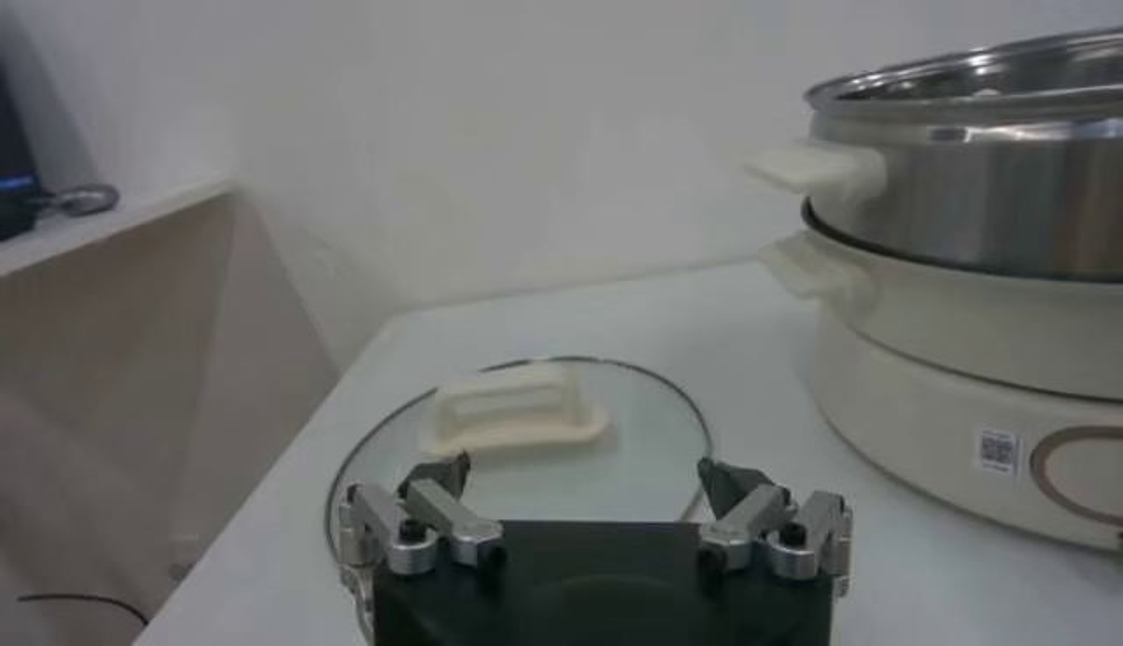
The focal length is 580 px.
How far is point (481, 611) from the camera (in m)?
0.126
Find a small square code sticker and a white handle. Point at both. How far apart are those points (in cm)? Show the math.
Small square code sticker: at (1001, 445), depth ≈ 27.7 cm
White handle: at (829, 171), depth ≈ 28.3 cm
Gap in the image plane ≈ 15.7 cm
Depth gap = 28.3 - 27.7 = 0.6 cm
Distance = √(gap in the image plane² + depth gap²) = √(15.7² + 0.6²) = 15.7 cm
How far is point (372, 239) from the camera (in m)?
0.724
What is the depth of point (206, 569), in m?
0.394
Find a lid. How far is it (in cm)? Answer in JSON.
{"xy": [622, 476], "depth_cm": 39.7}
